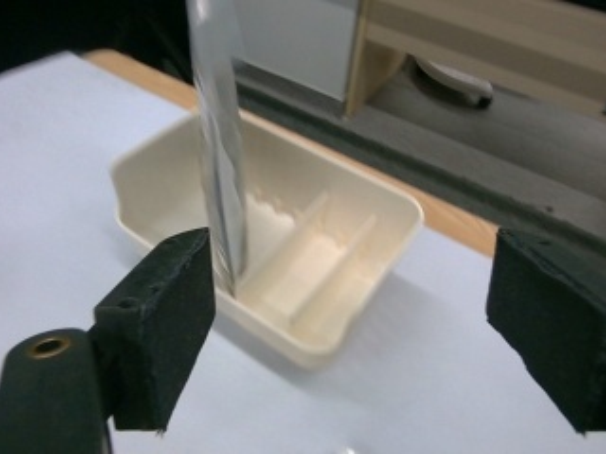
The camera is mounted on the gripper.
camera depth of the spot at column 389, row 420 (cm): 30.1
sensor-to-spot at column 10, row 330 distance (cm): 33.1
the spot at column 137, row 415 z distance from camera (cm): 6.9
the spot at column 356, row 231 vs the spot at column 506, row 178 closest: spot at column 356, row 231
the spot at column 368, row 328/the spot at column 14, row 55 closer to camera: spot at column 368, row 328
